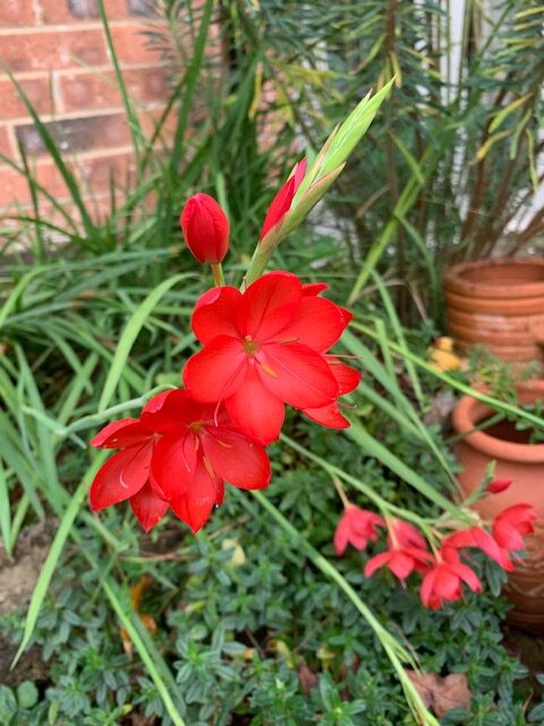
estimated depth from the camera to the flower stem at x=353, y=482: 61 cm
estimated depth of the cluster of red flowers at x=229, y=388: 39 cm
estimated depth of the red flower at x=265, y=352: 41 cm
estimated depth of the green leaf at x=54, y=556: 56 cm
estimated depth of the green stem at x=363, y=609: 56 cm
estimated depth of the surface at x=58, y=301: 69 cm
